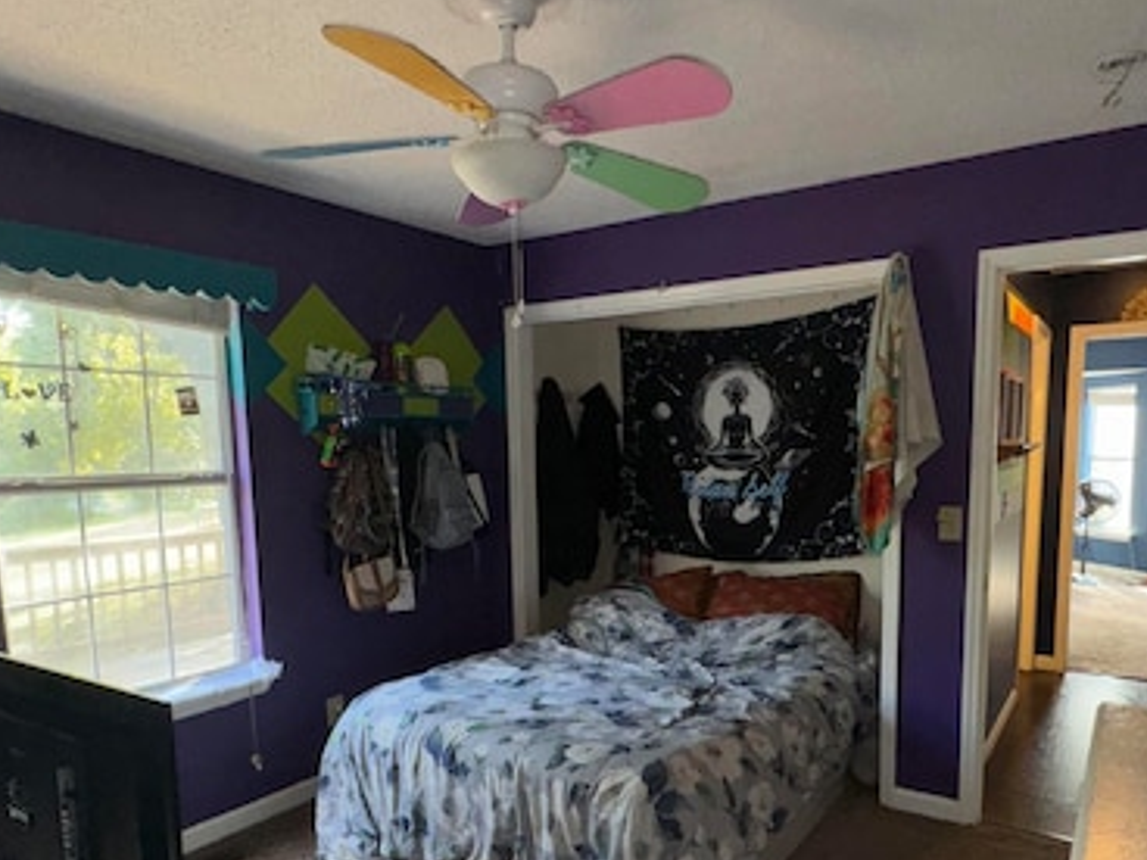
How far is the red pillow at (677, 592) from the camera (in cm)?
375.6
